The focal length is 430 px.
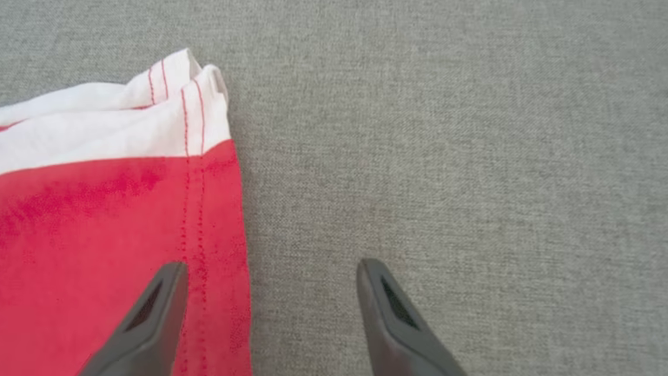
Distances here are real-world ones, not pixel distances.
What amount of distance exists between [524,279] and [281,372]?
0.083m

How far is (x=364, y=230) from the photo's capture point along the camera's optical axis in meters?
0.146

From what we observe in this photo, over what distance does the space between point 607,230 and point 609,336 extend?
0.114ft

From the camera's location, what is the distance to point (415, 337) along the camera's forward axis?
0.081 metres

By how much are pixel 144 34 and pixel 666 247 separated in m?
0.212

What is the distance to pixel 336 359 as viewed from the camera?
0.127 meters

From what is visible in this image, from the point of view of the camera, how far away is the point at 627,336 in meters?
0.132

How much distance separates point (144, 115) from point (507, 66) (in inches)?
5.33

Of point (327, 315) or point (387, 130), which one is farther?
point (387, 130)

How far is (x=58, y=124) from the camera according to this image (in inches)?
5.73

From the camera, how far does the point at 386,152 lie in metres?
0.159

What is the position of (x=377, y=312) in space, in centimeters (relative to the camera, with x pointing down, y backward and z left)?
(2.7, -9.0, -0.9)

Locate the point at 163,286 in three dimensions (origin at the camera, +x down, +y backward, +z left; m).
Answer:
(0.022, -0.093, 0.040)

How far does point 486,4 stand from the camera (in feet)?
0.636

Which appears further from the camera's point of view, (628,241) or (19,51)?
(19,51)

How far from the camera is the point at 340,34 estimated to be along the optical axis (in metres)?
0.186

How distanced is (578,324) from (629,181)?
0.054 m

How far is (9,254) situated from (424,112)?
157mm

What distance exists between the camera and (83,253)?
0.445ft

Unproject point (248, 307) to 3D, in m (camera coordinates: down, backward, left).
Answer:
(0.038, -0.131, 0.027)

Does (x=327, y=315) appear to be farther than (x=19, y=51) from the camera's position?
No
